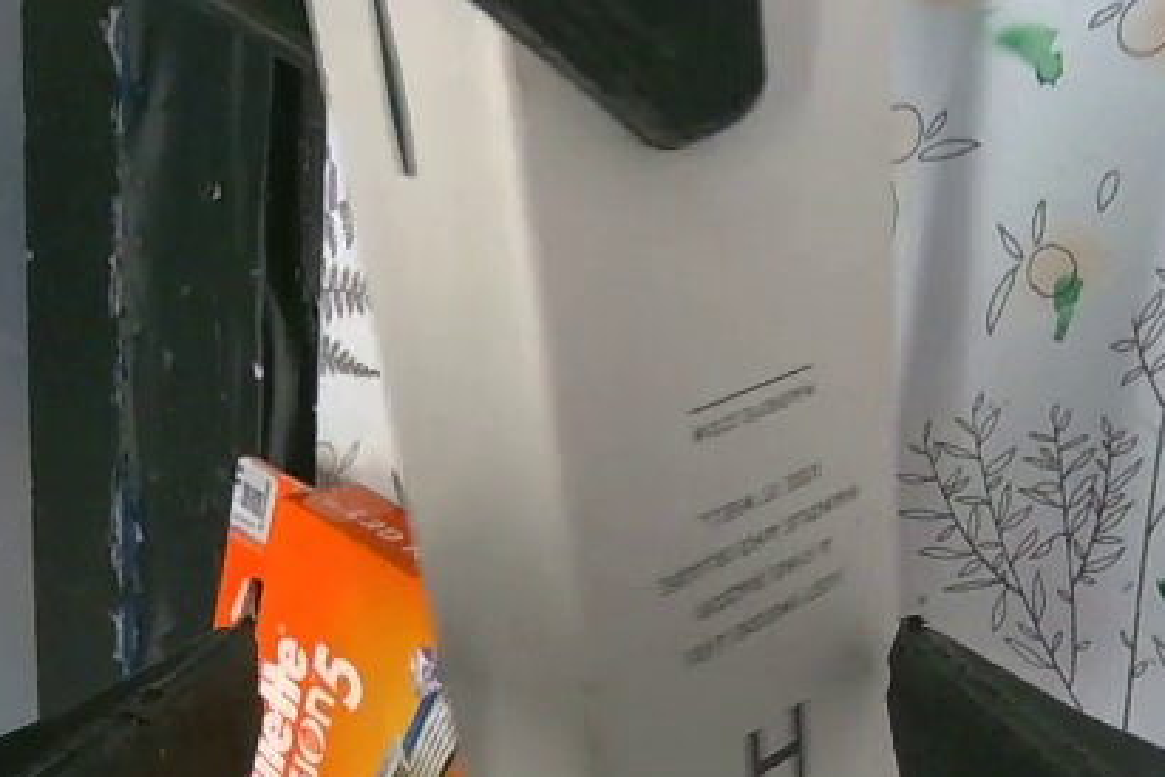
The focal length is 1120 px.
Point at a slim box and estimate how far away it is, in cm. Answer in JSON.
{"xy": [642, 531], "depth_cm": 11.9}
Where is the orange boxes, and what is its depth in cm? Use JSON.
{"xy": [344, 758], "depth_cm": 26.9}
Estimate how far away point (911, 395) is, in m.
0.200
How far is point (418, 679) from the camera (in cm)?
25.0
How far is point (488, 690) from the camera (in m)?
0.137
